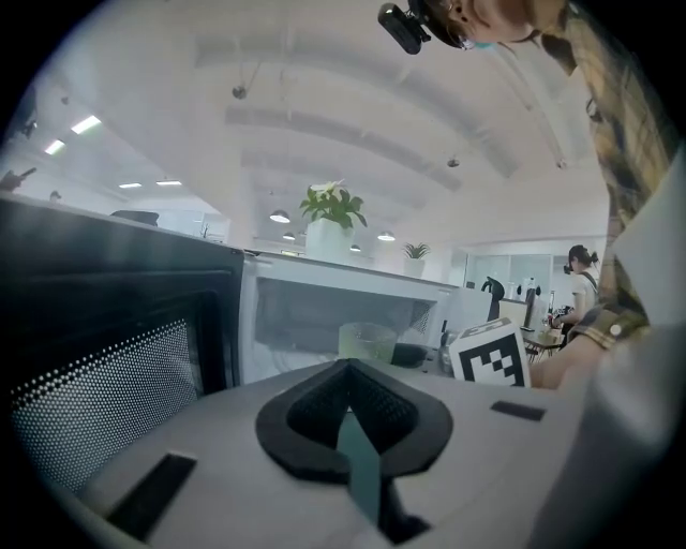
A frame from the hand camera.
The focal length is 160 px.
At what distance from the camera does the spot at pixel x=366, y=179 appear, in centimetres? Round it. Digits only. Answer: 379
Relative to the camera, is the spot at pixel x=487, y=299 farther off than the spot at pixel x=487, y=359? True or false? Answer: true
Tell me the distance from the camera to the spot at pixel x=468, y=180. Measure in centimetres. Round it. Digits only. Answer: 289
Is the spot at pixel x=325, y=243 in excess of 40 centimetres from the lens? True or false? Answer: false
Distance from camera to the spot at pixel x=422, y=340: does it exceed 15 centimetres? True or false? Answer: true
